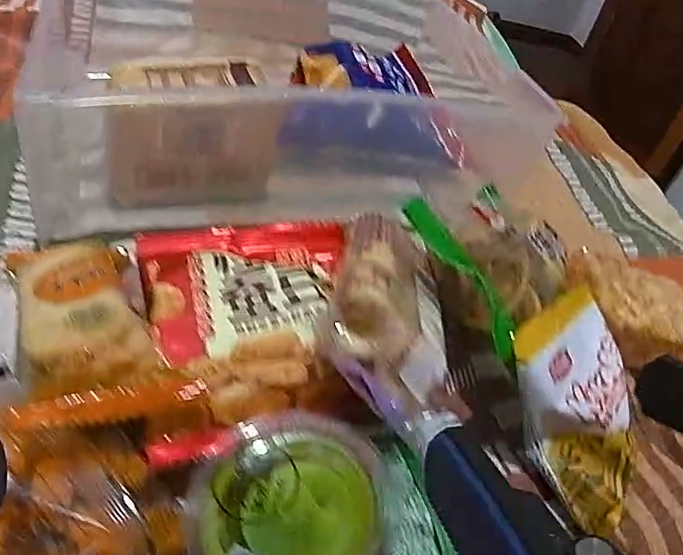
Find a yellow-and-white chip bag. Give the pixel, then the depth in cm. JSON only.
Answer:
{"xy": [579, 413], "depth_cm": 18.0}

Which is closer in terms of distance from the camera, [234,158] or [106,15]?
[234,158]

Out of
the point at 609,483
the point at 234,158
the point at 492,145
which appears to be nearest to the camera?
the point at 609,483

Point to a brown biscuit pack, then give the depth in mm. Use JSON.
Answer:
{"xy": [189, 138], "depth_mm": 212}

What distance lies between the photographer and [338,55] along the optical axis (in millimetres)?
296

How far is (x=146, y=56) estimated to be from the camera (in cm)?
36.0

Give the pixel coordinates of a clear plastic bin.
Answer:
[70,147]

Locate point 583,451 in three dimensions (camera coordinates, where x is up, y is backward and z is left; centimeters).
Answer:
(-6.1, -18.6, -9.1)

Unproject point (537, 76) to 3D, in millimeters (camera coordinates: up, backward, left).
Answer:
(757, -1996, -790)

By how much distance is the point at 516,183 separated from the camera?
0.30 metres

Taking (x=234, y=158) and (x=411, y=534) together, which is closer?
(x=411, y=534)

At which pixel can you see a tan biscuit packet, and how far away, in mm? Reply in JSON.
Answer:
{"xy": [80, 312], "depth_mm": 157}

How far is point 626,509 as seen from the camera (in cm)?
18.9

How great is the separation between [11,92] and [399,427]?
11.61 inches

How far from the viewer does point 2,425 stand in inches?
5.29

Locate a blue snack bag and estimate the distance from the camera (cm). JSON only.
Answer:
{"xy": [363, 120], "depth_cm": 23.1}

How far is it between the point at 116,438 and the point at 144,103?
0.12 metres

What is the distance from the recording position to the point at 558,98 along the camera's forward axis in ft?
6.35

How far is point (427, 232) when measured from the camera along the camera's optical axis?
7.88 inches

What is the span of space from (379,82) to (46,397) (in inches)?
9.19

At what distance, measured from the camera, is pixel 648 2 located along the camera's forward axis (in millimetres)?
1783

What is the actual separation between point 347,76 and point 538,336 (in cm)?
17.5
